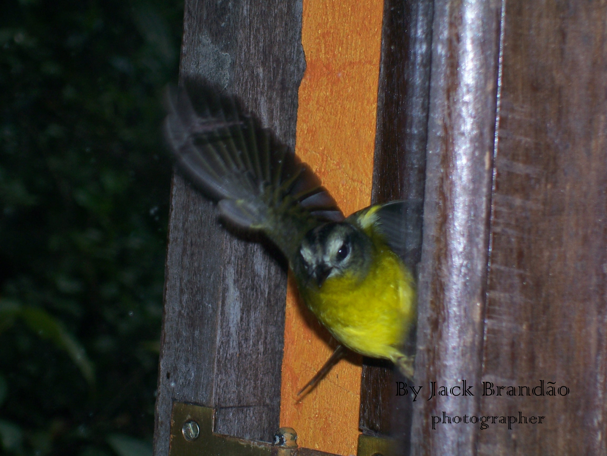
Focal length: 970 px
### Range to the bird @ (302, 225)? Measure in centimeters. Just the number.
29.5

